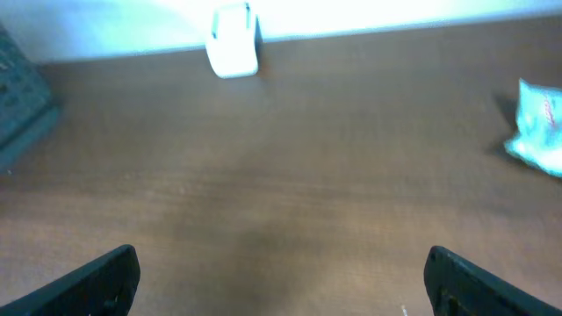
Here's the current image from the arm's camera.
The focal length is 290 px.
The camera's distance to the teal packet comes out to 11.3 inches.
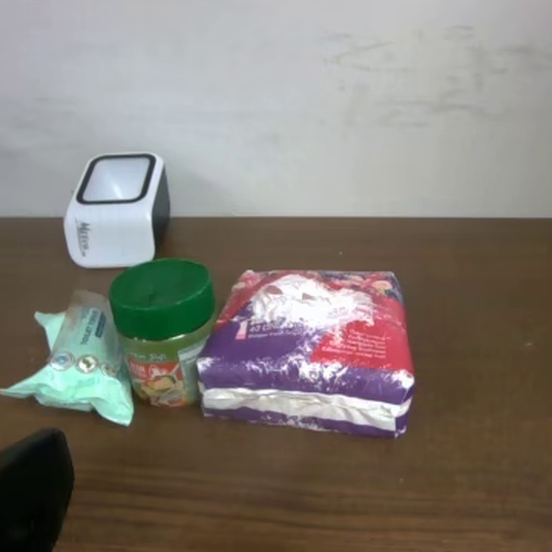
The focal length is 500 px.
The camera's distance to the green lid comes out to 12.2 inches.
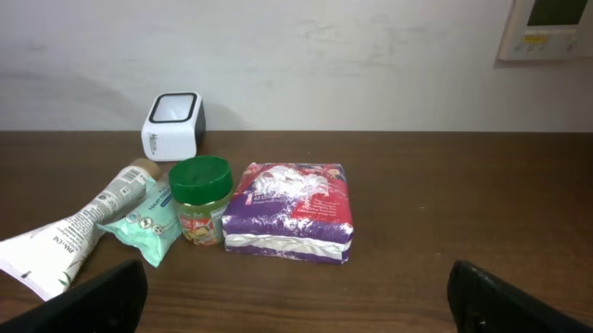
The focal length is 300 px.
The camera's distance to the green lid comes out to 12.2 inches.
